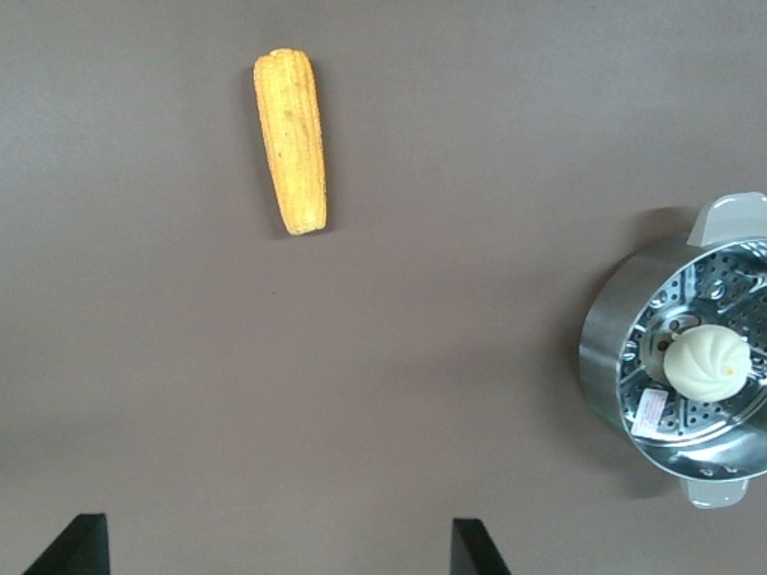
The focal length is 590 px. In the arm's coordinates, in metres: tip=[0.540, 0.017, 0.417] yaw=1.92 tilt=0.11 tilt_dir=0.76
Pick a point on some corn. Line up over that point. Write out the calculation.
Corn: at (284, 83)
Spot straight below the gripper: (289, 287)
Offset right in the picture ≈ 0.000 m
Offset up in the picture ≈ 0.180 m
Picture right, in the arm's axes = (cos(yaw), sin(yaw)) = (cos(1.92), sin(1.92)) = (-0.342, 0.940)
Picture up, in the arm's axes = (-sin(yaw), cos(yaw)) = (-0.940, -0.342)
Move = offset right · picture right + offset up · picture up = 0.000 · (-0.342, 0.940) + 0.180 · (-0.940, -0.342) = (-0.169, -0.062) m
New position = tip + move = (0.540, 0.017) + (-0.169, -0.062) = (0.371, -0.045) m
Distance to move = √((-0.169)² + (-0.062)²) = 0.180 m
Lined up already (within 0.02 m)? 0.180 ≥ 0.02, so no
